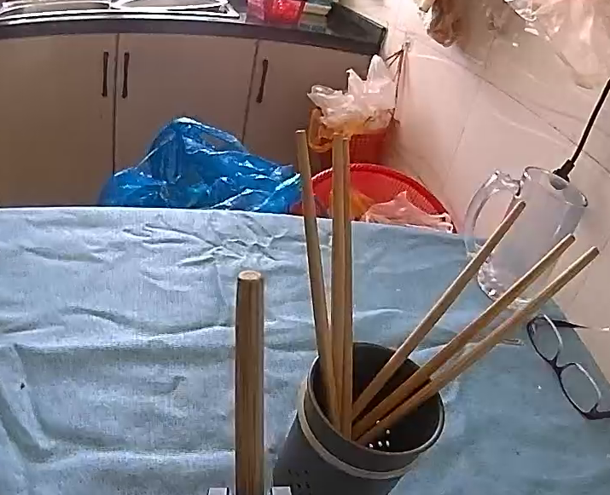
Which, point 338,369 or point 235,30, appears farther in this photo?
point 235,30

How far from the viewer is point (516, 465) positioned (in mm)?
381

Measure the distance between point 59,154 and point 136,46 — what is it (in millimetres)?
379

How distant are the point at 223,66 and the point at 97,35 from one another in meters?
0.344

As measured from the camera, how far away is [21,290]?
0.417m

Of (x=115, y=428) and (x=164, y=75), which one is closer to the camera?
(x=115, y=428)

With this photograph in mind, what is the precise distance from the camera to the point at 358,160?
133.5 cm

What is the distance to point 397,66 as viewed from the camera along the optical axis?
131.9cm

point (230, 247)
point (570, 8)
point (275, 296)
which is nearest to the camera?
point (275, 296)

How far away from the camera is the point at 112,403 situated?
342 millimetres

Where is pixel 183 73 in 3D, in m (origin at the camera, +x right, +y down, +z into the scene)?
(-0.308, -0.480, 1.337)

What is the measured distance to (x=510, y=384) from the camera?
1.514 ft

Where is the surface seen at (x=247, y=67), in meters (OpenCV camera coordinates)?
(-0.143, -0.497, 1.372)

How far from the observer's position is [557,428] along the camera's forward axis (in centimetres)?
42.7

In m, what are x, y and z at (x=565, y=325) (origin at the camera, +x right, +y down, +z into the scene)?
(0.312, 0.077, 0.568)

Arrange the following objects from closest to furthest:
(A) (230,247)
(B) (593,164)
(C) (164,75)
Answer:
(A) (230,247) → (B) (593,164) → (C) (164,75)

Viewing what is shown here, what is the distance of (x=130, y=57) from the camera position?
127.3 cm

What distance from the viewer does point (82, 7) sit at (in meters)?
1.349

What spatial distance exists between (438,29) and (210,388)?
931 millimetres

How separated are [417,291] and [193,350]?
25.6 cm

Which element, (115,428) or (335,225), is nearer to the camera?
(335,225)

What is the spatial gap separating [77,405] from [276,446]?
0.479ft

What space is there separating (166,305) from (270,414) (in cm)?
14.1
